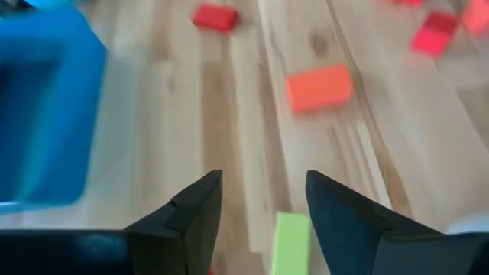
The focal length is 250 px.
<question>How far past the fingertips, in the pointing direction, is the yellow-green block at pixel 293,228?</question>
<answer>80 mm</answer>
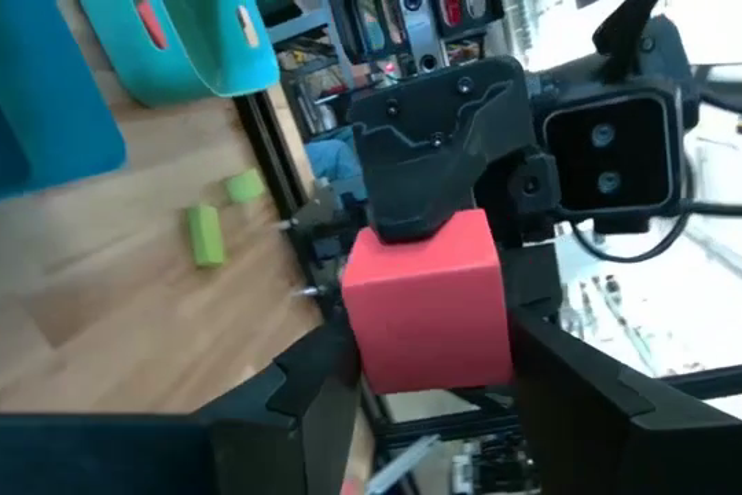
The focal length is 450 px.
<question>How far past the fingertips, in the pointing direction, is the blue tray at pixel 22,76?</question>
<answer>205 mm</answer>
